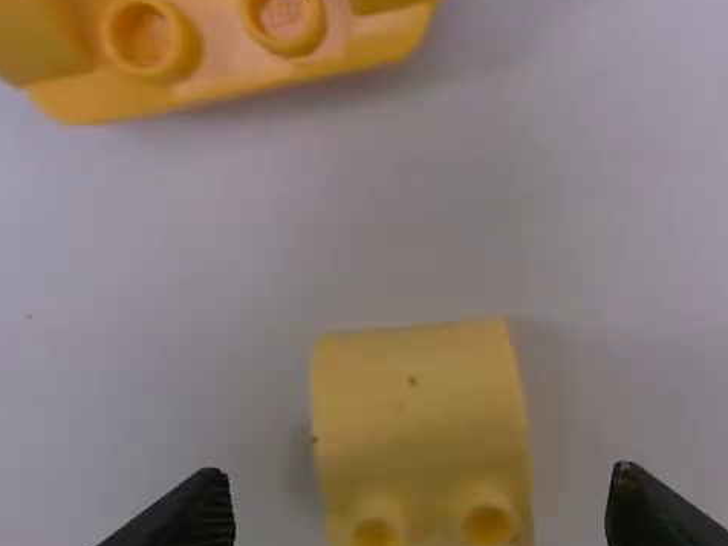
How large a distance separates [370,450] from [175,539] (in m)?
0.027

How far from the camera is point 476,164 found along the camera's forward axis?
0.094 metres

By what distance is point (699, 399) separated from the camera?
102 millimetres

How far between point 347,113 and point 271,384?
0.047 m

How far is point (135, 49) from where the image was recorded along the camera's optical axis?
0.235 ft

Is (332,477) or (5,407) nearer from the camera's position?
(332,477)

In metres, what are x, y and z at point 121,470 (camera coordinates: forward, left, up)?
(0.110, 0.043, -0.035)

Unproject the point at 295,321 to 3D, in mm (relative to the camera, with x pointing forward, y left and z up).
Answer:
(101, 11, -8)

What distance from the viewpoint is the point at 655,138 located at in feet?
0.300

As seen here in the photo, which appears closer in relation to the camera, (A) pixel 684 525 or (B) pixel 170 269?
(A) pixel 684 525

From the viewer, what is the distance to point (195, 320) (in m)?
0.102

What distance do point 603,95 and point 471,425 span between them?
0.178ft

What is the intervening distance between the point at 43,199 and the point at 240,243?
3.1 cm

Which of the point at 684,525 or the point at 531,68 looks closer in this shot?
the point at 684,525

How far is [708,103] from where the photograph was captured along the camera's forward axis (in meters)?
0.090

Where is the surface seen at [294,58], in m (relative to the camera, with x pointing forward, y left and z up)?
(0.072, 0.008, 0.025)

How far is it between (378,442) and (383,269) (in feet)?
0.093

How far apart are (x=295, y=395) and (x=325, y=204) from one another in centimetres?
3.4

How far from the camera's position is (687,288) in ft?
0.318

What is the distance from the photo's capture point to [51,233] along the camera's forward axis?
0.100 meters

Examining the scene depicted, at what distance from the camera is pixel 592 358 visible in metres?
0.101
